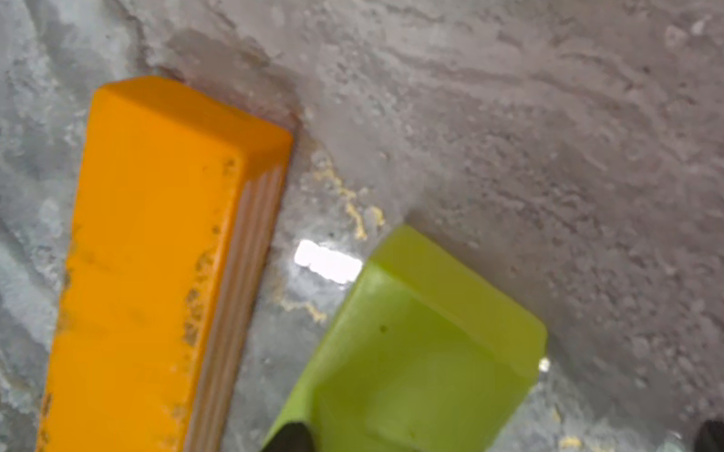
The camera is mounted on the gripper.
Operator: Judging from the image, how far is the lime block at pixel (x=425, y=380) from pixel (x=186, y=413)?
1. 5 cm
2. 32 cm
3. 9 cm
4. 17 cm
Robot: 1
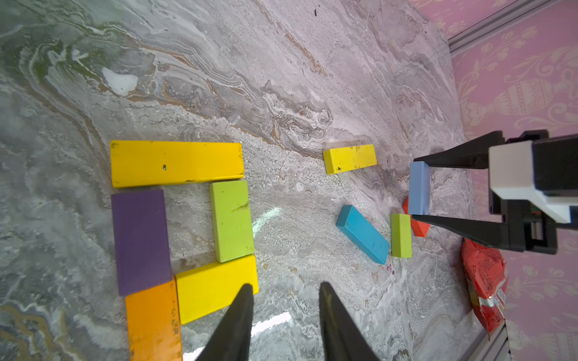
Operator: Judging from the image, how far is pixel (x=319, y=171) from the orange at pixel (x=153, y=322)?
1. 42 cm
2. 20 cm
Robot: 2
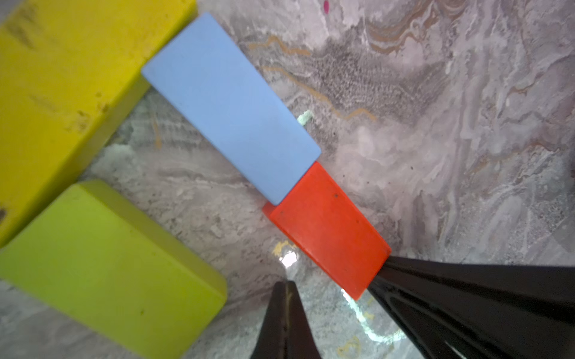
Operator: Judging from the image, how far is the yellow block at pixel (x=62, y=78) from the lime green block at pixel (x=102, y=264)?
Robot: 5 cm.
